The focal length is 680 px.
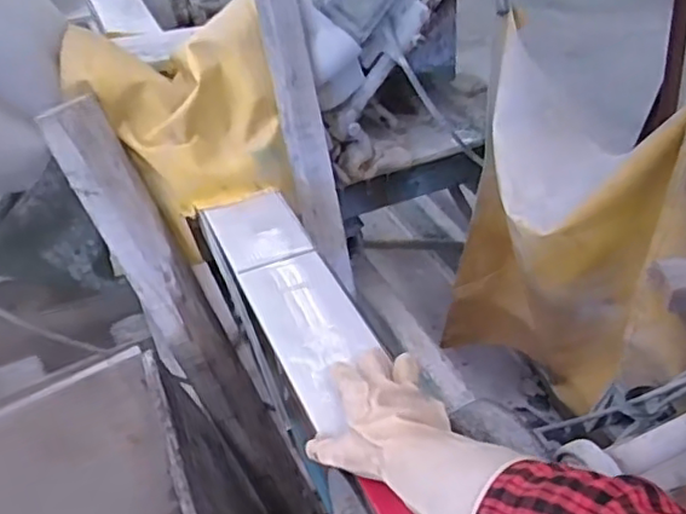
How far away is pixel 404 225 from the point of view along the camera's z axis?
6.967 ft

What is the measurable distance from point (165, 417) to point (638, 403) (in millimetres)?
666

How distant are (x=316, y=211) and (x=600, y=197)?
40.9 cm

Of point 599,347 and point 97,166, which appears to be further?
point 599,347

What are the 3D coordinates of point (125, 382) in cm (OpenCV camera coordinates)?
(-30.6, 18.1, 98.6)

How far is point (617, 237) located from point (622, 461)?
0.33m

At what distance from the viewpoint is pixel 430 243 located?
70.08 inches

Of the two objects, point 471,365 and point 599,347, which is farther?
point 471,365

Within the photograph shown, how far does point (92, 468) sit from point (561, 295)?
777 millimetres

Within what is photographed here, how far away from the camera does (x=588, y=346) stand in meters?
1.10

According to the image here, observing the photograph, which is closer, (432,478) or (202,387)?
(432,478)

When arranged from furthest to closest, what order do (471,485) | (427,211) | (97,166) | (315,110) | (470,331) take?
(427,211) > (470,331) > (315,110) > (97,166) > (471,485)

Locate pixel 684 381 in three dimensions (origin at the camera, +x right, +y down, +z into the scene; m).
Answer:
(0.482, 0.175, 0.900)

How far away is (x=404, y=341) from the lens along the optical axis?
1.15m

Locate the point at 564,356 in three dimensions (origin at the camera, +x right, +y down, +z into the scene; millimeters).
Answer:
(392, 175, 1153)

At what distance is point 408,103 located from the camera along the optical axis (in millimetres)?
1265

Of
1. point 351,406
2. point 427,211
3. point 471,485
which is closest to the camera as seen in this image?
point 471,485

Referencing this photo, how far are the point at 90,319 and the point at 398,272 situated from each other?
0.85 meters

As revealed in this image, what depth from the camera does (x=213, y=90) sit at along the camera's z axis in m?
0.97

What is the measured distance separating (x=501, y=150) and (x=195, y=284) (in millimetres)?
511

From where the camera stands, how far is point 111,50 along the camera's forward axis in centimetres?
97.1

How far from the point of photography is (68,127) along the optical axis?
87.7cm

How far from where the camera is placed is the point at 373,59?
1054mm
